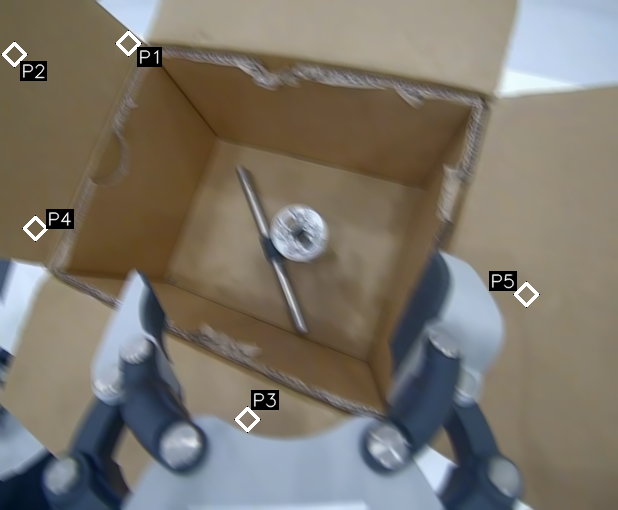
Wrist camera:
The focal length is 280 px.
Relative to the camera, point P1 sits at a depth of 8.6 inches.
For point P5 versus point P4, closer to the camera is point P5.
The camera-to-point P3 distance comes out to 7.2 inches.
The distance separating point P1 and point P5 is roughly 14.0 inches.
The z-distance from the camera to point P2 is 6.4 inches.
